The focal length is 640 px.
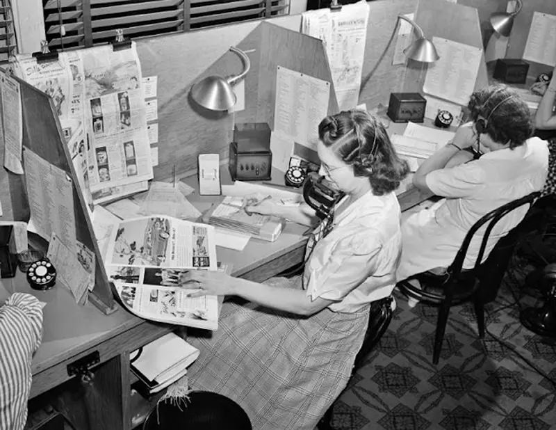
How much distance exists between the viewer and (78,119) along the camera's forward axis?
201cm

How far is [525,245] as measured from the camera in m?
3.45

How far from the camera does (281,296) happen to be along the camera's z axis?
6.08 feet

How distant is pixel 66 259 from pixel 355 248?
0.83m

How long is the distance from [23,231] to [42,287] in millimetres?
242

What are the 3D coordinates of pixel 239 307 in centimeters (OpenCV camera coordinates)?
(-13, 31, 213)

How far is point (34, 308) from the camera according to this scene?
1.61m

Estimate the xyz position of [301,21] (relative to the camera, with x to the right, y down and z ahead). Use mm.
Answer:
(95, -789, 2600)

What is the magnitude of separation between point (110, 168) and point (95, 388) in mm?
738

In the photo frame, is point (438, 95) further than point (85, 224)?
Yes

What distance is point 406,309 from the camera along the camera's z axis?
3.05 meters

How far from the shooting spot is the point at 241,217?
2191 millimetres

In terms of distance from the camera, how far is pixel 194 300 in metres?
1.81

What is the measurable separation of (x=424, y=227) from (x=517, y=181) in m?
0.41

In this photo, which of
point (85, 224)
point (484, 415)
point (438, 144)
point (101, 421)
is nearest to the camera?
point (85, 224)

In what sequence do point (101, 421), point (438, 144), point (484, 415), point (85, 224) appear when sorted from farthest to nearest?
point (438, 144) > point (484, 415) > point (101, 421) > point (85, 224)

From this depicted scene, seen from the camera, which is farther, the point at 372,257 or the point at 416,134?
the point at 416,134

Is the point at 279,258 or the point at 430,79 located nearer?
the point at 279,258

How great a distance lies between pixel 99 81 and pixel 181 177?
593 mm

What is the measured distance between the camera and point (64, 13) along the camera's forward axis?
274 centimetres

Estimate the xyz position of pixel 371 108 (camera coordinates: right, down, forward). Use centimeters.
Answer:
(49, -56, 333)

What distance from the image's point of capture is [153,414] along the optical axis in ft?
6.53

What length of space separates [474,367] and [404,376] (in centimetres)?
33
